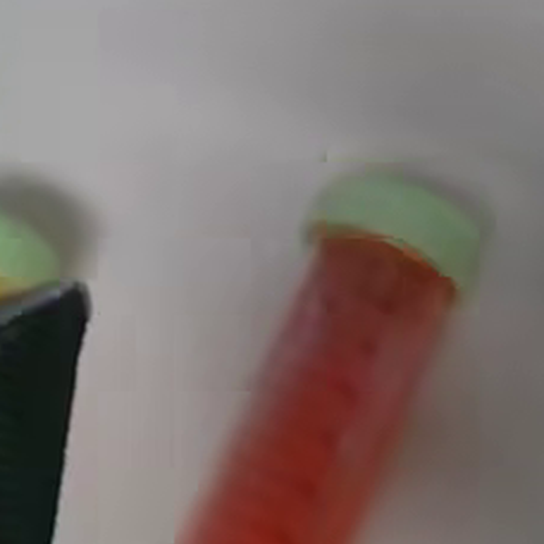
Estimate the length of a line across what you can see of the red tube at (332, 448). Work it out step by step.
Physical span ~ 2.7 cm
Edges: (245, 413), (382, 469)
Span in the image = sqrt((382 - 245)**2 + (469 - 413)**2) = 148 px
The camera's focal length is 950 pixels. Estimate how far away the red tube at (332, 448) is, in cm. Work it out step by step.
Depth = focal length * physical span / span in the image = 950 * 2.7 / 148 = 17.3 cm
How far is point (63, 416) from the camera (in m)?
0.09
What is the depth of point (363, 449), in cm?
16.6
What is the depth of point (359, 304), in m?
0.17
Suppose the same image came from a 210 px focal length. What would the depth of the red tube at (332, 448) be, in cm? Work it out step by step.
Depth = focal length * physical span / span in the image = 210 * 2.7 / 148 = 3.8 cm
